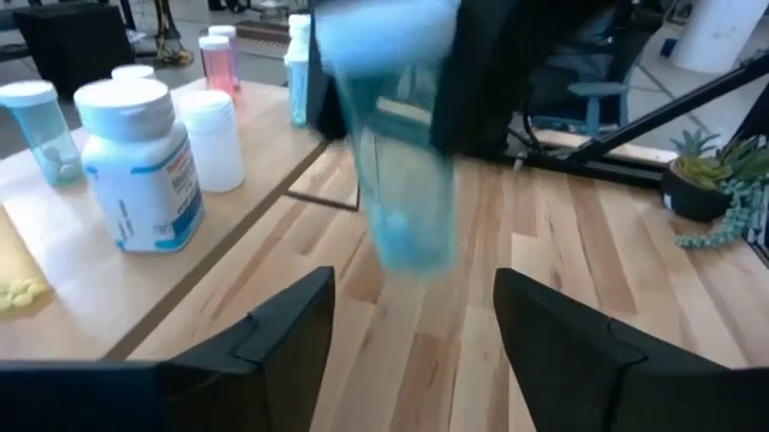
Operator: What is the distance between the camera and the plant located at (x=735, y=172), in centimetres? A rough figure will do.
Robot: 51cm.
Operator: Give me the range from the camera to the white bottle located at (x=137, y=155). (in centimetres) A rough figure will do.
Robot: 18cm.
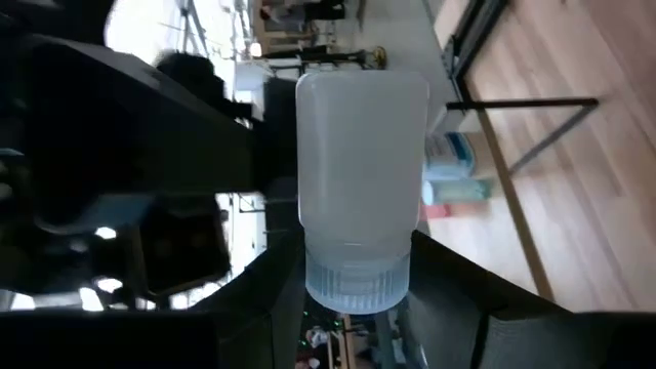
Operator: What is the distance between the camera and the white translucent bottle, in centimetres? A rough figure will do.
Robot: 8cm.
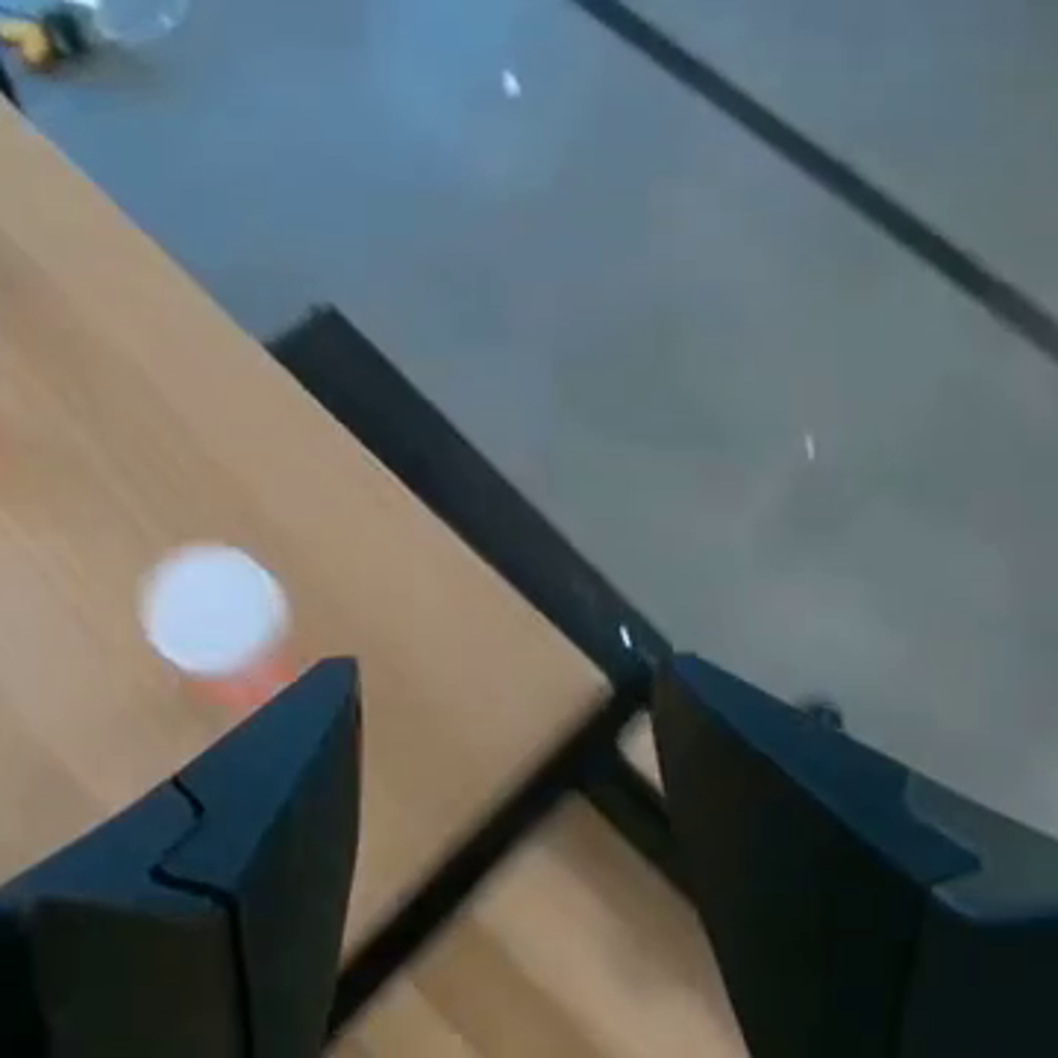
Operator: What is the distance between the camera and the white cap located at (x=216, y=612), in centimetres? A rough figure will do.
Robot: 19cm.
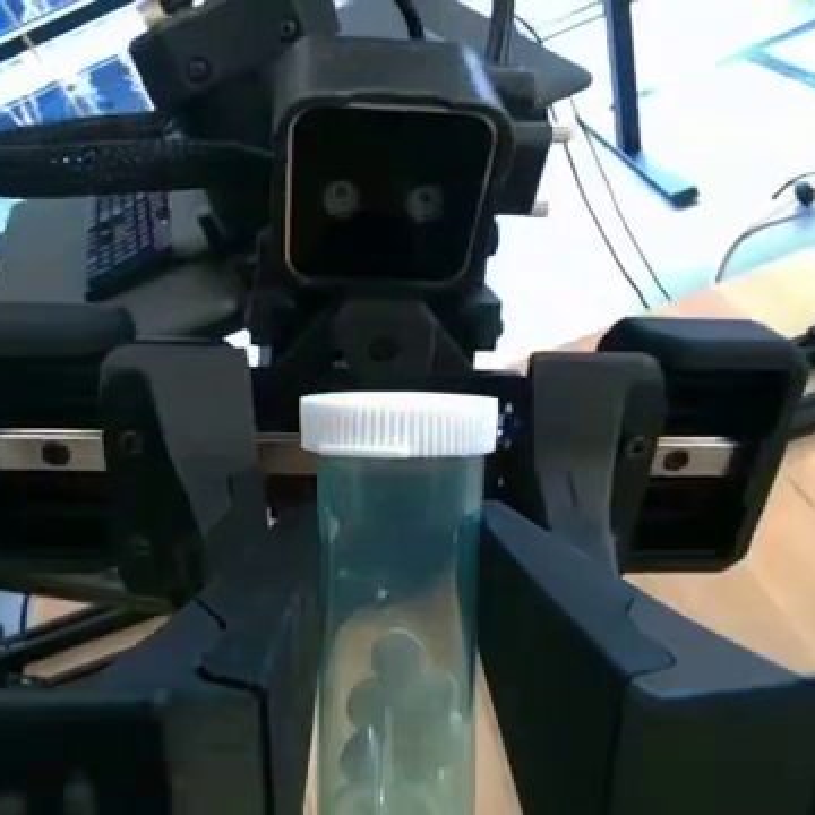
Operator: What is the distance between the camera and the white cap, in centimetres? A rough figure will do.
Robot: 9cm.
